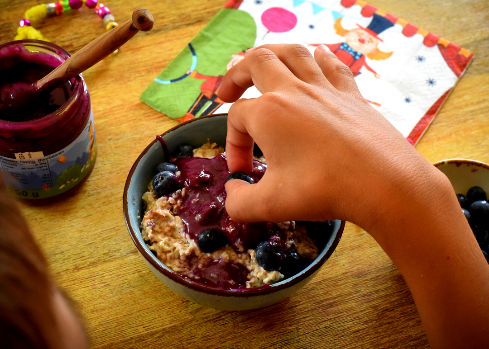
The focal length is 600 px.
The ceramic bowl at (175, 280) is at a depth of 31.8 centimeters.
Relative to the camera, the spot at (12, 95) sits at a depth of 37.1 centimeters.
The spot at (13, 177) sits 37.4 centimeters from the camera.
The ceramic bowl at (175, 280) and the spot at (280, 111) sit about 10.5 centimeters from each other.
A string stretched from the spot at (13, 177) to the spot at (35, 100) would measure 5.0 centimeters.
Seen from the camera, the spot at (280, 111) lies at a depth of 30.3 centimeters.
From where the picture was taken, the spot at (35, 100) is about 37.3 centimeters away.
